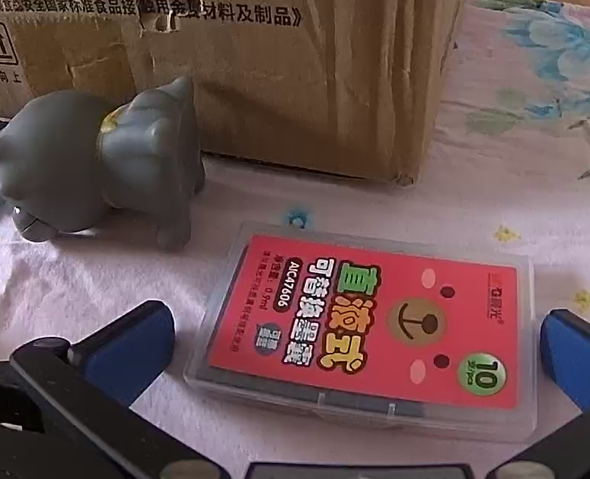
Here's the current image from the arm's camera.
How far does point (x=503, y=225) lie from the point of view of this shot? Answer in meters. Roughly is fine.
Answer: 0.17 meters.
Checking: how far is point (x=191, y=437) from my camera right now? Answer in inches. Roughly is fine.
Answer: 5 inches.
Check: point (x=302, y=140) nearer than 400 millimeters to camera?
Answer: Yes.
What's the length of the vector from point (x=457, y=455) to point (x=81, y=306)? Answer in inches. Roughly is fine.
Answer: 5 inches.
